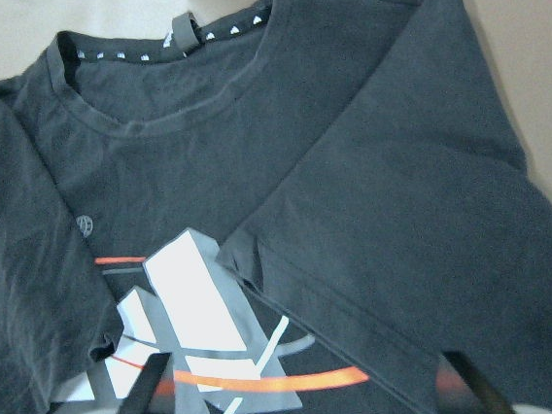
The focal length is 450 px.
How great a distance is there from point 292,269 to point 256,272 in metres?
0.022

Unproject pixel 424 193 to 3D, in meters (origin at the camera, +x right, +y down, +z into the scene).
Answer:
(0.090, -0.008, 0.275)

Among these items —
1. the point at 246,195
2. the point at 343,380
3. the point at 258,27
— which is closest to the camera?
the point at 343,380

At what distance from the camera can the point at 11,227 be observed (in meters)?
0.333

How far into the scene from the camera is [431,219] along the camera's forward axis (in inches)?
10.50

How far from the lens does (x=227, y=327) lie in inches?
10.34

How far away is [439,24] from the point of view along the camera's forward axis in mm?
313

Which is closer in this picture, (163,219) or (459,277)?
(459,277)

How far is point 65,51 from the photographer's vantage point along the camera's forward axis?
1.283ft

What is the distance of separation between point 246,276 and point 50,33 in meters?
0.340

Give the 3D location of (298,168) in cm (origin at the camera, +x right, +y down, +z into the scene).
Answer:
(1.5, -2.6, 30.2)

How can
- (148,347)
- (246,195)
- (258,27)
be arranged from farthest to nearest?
(258,27) → (246,195) → (148,347)

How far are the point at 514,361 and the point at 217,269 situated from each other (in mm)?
167

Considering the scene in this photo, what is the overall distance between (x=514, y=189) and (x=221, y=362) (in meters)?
0.198

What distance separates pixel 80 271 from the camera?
0.309 meters

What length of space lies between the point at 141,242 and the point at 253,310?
0.099 metres

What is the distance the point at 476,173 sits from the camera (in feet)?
0.897

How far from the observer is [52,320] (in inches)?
11.43

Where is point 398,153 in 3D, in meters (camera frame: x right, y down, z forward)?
(0.079, -0.035, 0.288)

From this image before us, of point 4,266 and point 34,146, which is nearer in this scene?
point 4,266

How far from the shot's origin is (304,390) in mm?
240

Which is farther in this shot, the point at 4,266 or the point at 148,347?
the point at 4,266

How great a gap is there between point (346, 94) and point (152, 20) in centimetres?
20.0
